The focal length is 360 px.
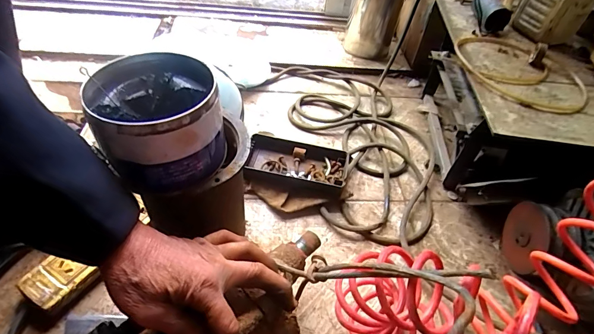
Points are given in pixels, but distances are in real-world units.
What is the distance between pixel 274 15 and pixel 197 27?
0.224 meters

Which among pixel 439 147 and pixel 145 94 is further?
pixel 439 147

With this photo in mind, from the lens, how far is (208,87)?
37.3cm

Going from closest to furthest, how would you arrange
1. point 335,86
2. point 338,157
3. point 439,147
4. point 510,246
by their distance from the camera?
1. point 510,246
2. point 338,157
3. point 439,147
4. point 335,86

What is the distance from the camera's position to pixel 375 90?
832 mm

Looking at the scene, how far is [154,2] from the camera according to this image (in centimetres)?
102.2

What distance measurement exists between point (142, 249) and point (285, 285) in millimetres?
129

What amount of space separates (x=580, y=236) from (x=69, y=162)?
580mm

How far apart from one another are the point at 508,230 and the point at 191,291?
440 millimetres

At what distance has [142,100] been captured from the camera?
373 mm

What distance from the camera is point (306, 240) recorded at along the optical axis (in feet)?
1.506

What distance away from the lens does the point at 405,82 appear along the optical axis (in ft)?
2.926

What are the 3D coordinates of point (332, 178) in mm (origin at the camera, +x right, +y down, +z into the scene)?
(61, 20, 620)

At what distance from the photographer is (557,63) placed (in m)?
0.558

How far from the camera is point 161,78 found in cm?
37.9

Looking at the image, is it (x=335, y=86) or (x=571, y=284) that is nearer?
(x=571, y=284)

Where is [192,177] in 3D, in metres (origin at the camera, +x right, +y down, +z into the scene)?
(-0.105, 0.011, 0.357)

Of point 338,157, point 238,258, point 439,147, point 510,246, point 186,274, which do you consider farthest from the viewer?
point 439,147

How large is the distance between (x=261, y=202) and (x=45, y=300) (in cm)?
31.3

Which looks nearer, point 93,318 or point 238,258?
point 238,258

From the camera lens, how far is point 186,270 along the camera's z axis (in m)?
0.289

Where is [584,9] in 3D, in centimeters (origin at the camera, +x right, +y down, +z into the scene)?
(44.5, -24.4, 55.4)

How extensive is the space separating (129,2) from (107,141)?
88.6 cm
